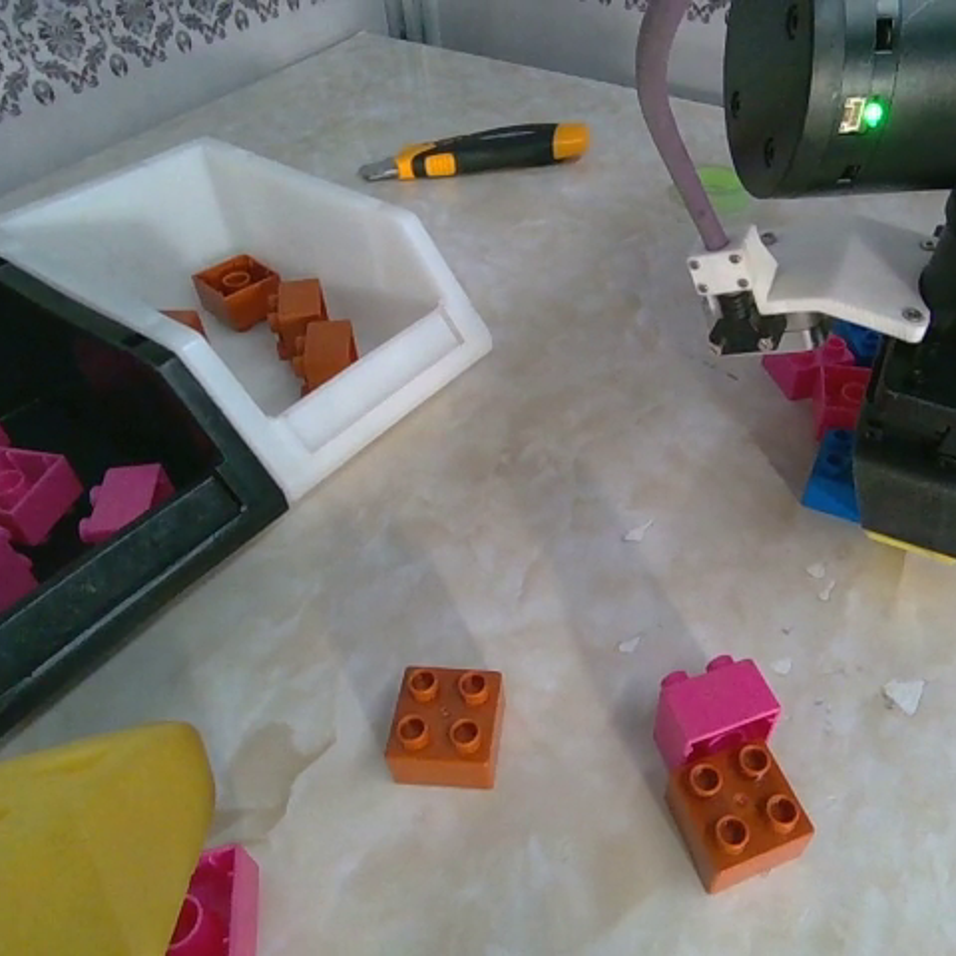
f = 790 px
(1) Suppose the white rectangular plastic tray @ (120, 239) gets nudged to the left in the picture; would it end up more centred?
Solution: no
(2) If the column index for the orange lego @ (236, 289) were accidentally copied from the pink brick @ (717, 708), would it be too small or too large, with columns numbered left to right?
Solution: too large
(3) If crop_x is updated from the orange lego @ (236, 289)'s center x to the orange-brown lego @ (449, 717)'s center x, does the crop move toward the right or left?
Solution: right
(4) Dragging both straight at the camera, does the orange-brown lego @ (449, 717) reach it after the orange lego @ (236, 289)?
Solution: no
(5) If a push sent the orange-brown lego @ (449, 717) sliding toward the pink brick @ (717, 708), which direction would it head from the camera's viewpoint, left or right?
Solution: right
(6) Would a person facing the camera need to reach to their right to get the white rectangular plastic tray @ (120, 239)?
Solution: yes
